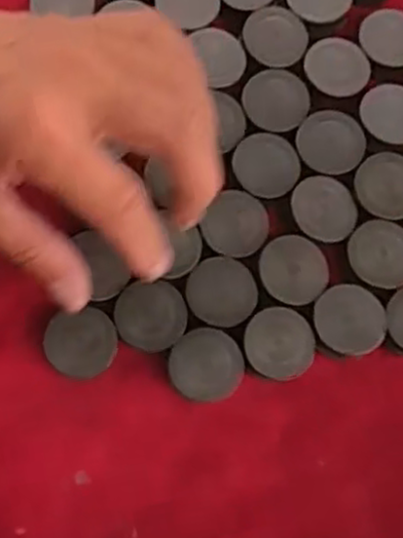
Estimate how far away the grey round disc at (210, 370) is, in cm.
33.2
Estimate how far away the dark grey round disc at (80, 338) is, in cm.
33.4
